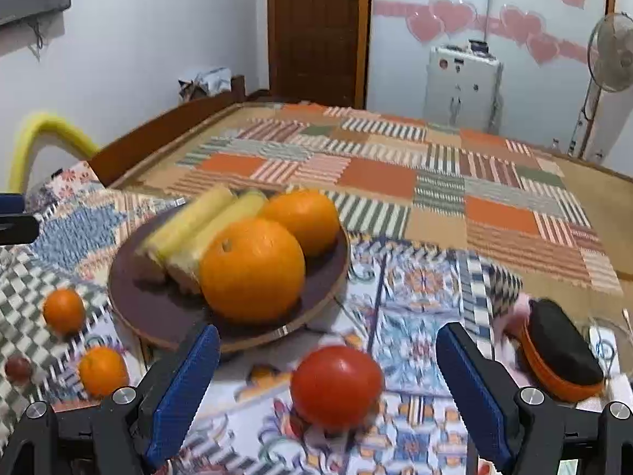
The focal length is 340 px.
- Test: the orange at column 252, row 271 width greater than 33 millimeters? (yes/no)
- yes
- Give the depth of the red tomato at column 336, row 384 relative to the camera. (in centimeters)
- It's roughly 15.0 centimeters from the lens.
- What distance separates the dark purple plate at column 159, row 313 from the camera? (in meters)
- Roughly 0.216 meters.
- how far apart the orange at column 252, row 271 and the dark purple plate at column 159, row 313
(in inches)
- Around 3.7 inches.
